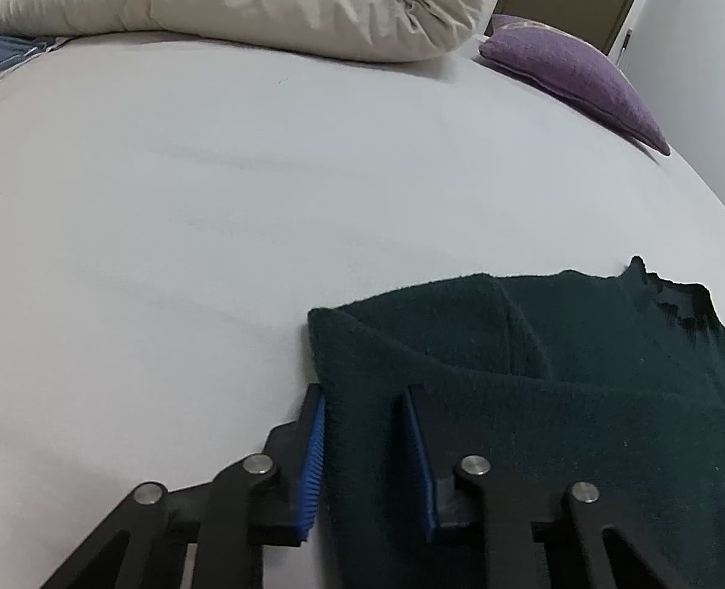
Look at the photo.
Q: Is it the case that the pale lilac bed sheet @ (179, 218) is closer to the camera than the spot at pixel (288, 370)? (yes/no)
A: no
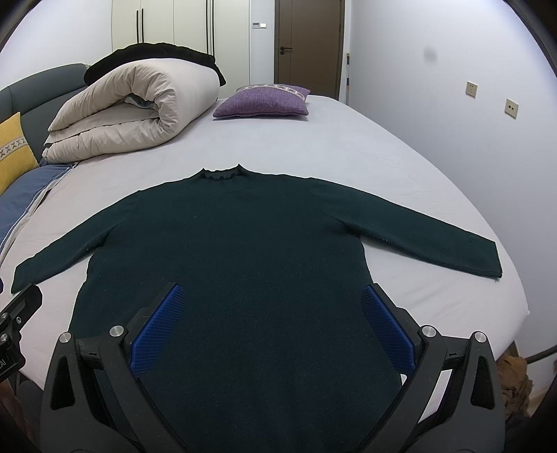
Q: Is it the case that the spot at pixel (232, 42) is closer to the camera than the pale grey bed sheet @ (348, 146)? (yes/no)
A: no
